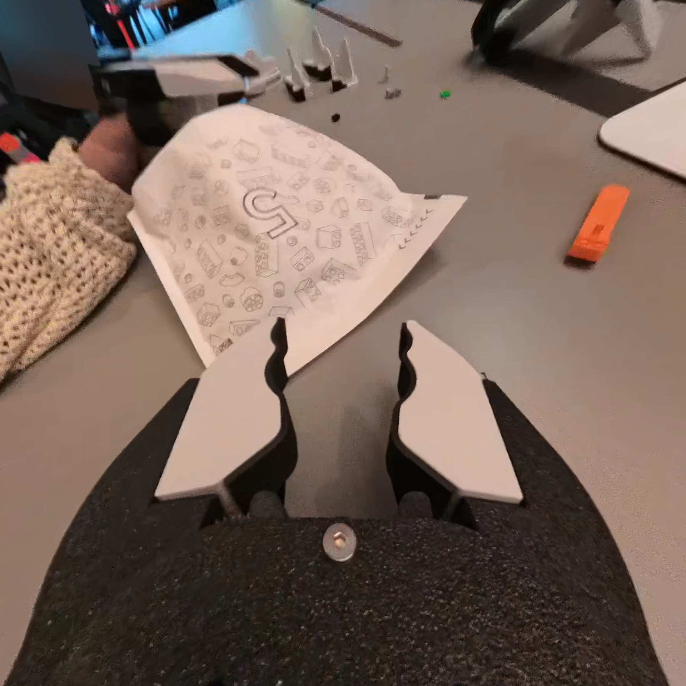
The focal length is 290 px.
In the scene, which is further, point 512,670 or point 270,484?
point 270,484

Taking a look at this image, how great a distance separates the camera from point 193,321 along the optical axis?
0.682 ft

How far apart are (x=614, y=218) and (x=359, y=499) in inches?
9.06

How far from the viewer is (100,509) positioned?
57 millimetres

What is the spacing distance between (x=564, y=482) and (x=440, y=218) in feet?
0.550

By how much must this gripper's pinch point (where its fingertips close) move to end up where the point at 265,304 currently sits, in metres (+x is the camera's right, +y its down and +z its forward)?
(-0.054, -0.017, 0.055)

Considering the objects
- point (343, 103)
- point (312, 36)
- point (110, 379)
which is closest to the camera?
point (110, 379)

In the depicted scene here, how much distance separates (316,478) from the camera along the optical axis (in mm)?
152

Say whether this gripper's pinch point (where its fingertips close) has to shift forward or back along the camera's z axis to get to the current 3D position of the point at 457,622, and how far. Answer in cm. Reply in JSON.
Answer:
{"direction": "back", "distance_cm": 10.2}

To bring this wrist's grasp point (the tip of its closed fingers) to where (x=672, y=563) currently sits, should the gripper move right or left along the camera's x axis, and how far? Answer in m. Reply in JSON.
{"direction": "right", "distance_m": 0.122}

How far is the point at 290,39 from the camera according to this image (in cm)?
67.5

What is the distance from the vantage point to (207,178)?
0.666 ft

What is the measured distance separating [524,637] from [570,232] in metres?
0.228

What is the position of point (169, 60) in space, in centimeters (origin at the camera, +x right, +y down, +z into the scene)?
(-14.0, -22.8, 23.2)

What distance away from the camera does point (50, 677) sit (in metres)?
0.039

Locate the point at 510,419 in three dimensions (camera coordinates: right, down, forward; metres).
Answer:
(0.045, 0.021, 0.078)

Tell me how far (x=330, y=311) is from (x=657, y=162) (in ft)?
0.814

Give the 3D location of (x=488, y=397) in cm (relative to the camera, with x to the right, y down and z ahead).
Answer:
(4.3, 1.6, 8.4)

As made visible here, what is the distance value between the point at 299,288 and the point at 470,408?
148 mm

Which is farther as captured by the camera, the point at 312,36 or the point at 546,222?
the point at 312,36

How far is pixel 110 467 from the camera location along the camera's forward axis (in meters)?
0.065

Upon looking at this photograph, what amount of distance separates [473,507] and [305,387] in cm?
13.1

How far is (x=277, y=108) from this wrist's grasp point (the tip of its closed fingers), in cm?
52.6

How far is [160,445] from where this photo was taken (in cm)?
7.0

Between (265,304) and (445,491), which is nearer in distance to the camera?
(445,491)

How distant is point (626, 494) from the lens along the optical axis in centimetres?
12.0

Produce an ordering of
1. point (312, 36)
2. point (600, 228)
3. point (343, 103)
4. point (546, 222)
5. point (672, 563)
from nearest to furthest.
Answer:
point (672, 563), point (600, 228), point (546, 222), point (343, 103), point (312, 36)
